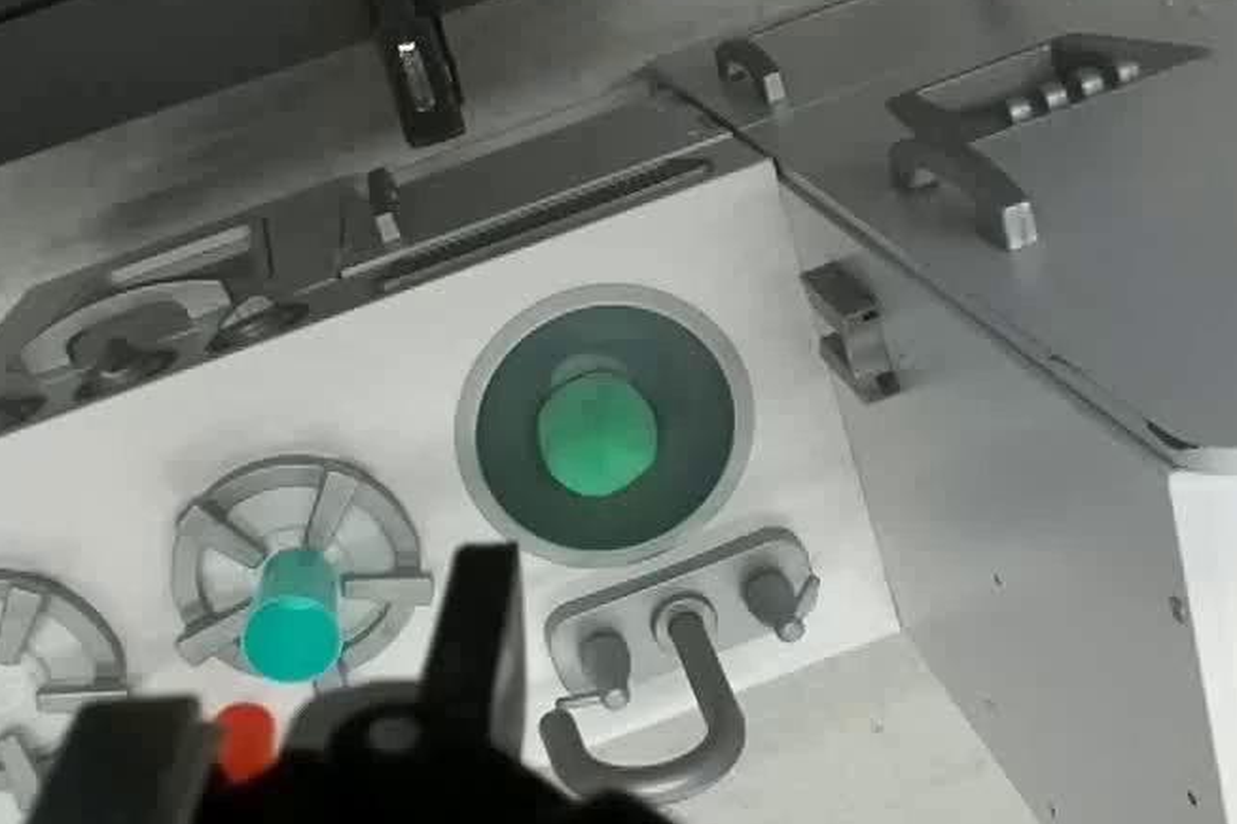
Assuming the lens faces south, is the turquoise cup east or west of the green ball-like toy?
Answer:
east
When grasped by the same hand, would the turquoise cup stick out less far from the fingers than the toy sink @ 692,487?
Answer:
yes
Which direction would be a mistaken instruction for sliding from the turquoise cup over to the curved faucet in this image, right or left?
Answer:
left
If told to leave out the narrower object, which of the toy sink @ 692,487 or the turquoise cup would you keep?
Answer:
the toy sink
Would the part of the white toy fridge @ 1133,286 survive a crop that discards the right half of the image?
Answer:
no
